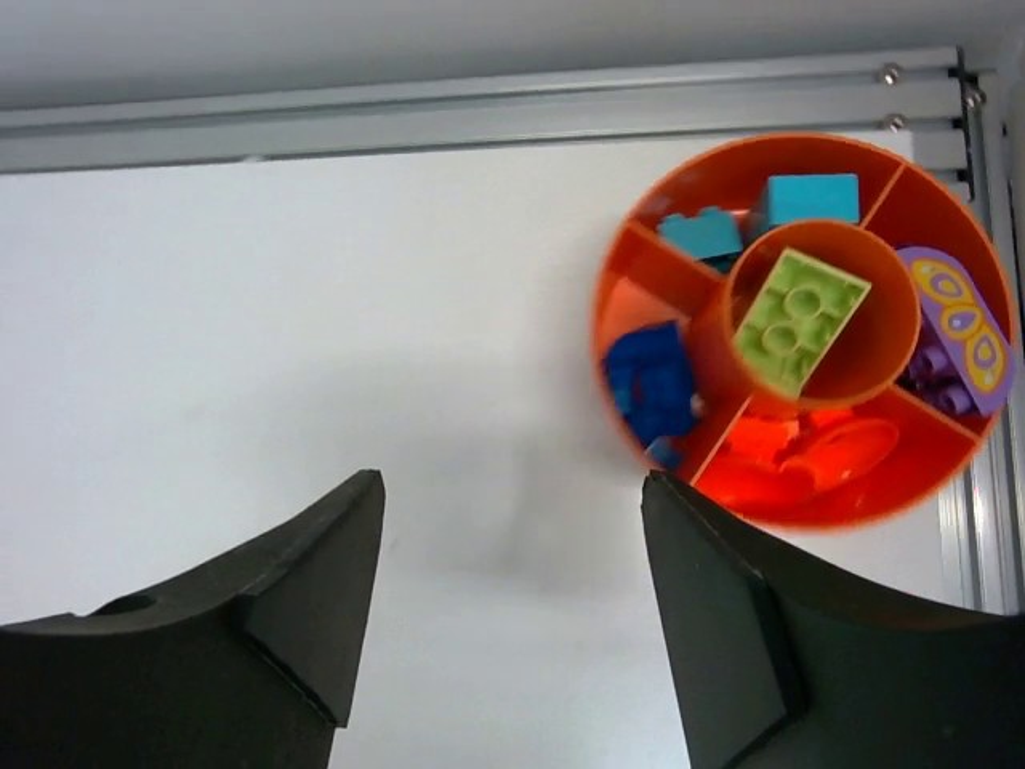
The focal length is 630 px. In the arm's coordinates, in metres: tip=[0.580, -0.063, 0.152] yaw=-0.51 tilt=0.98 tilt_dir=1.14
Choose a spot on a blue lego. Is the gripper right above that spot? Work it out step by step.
Blue lego: pixel (649, 382)
Where the gripper would land: (554, 475)
Offset right in the picture ≈ 0.044 m
Offset up in the picture ≈ 0.040 m
Picture right, in the arm's axes = (cos(yaw), sin(yaw)) = (cos(-0.51), sin(-0.51)) = (0.873, -0.488)
Picture up, in the arm's axes = (-sin(yaw), cos(yaw)) = (0.488, 0.873)
Move = offset right × picture right + offset up × picture up = 0.044 × (0.873, -0.488) + 0.040 × (0.488, 0.873) = (0.058, 0.013) m
New position = tip + move = (0.580, -0.063) + (0.058, 0.013) = (0.638, -0.050) m
Distance to move = √(0.058² + 0.013²) = 0.059 m
Lined up (within 0.02 m)? 0.059 ≥ 0.02, so no
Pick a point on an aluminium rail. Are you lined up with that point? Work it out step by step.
Aluminium rail: pixel (481, 120)
Where the gripper would land: (554, 475)
Offset right in the picture ≈ -0.038 m
Offset up in the picture ≈ 0.197 m
Picture right, in the arm's axes = (cos(yaw), sin(yaw)) = (cos(-0.51), sin(-0.51)) = (0.873, -0.488)
Picture up, in the arm's axes = (-sin(yaw), cos(yaw)) = (0.488, 0.873)
Move = offset right × picture right + offset up × picture up = -0.038 × (0.873, -0.488) + 0.197 × (0.488, 0.873) = (0.063, 0.191) m
New position = tip + move = (0.580, -0.063) + (0.063, 0.191) = (0.643, 0.128) m
Distance to move = √(0.063² + 0.191²) = 0.201 m
Lined up (within 0.02 m)? 0.201 ≥ 0.02, so no
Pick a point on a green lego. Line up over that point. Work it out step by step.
Green lego: pixel (801, 322)
Where the gripper would land: (554, 475)
Offset right in the picture ≈ 0.097 m
Offset up in the picture ≈ 0.056 m
Picture right, in the arm's axes = (cos(yaw), sin(yaw)) = (cos(-0.51), sin(-0.51)) = (0.873, -0.488)
Picture up, in the arm's axes = (-sin(yaw), cos(yaw)) = (0.488, 0.873)
Move = offset right × picture right + offset up × picture up = 0.097 × (0.873, -0.488) + 0.056 × (0.488, 0.873) = (0.112, 0.002) m
New position = tip + move = (0.580, -0.063) + (0.112, 0.002) = (0.692, -0.061) m
Distance to move = √(0.112² + 0.002²) = 0.112 m
Lined up to begin with (within 0.02 m)? 0.112 ≥ 0.02, so no
